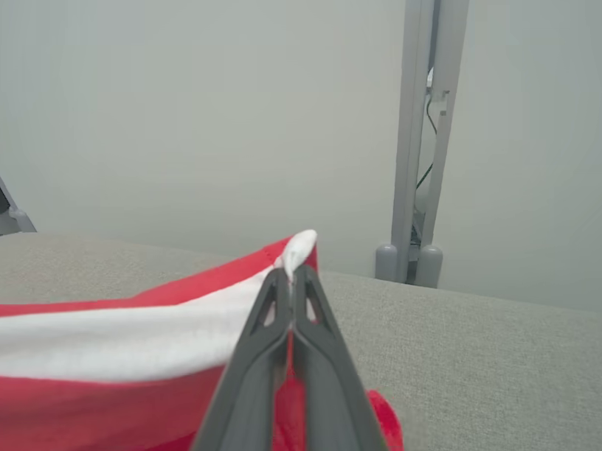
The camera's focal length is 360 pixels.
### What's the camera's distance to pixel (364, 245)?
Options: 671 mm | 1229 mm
671 mm

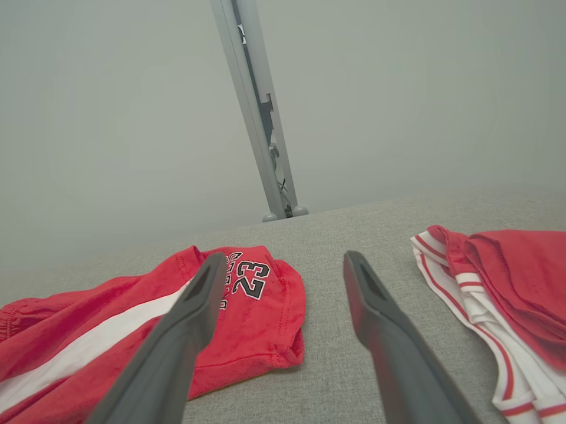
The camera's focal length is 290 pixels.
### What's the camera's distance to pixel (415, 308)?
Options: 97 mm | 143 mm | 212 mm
212 mm

